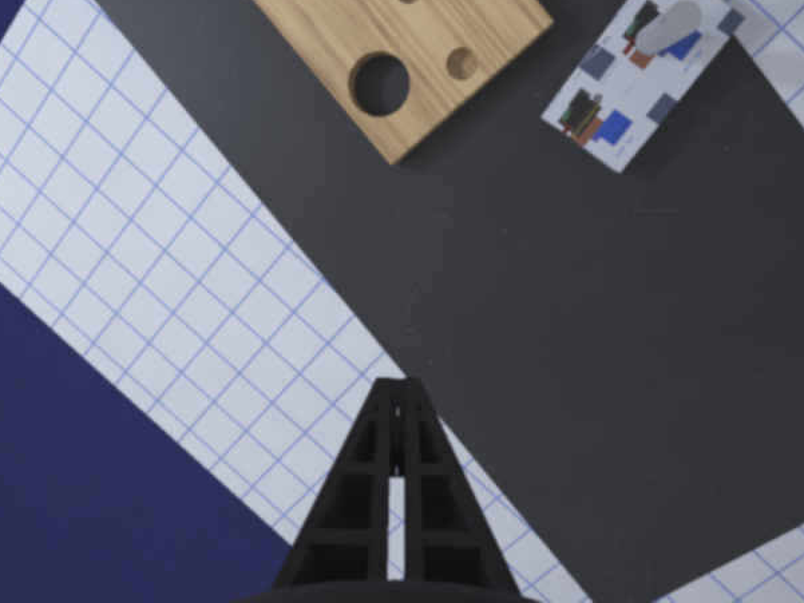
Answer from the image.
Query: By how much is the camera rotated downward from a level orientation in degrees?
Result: around 73°
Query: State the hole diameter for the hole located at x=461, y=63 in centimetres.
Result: around 1.8 cm
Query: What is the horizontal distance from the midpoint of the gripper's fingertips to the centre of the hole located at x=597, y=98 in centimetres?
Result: around 11.1 cm
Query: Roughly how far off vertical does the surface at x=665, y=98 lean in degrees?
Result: around 90°
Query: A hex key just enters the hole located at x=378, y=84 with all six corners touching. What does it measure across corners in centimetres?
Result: around 3.7 cm
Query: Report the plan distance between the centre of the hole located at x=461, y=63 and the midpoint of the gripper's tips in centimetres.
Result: around 10.3 cm
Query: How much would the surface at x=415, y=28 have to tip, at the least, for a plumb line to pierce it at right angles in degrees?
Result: around 0°
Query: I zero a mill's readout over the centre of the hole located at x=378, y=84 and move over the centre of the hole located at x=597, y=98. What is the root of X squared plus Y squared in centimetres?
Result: around 12.2 cm
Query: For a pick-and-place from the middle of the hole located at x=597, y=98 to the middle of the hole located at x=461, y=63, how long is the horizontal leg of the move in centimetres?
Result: around 7.7 cm
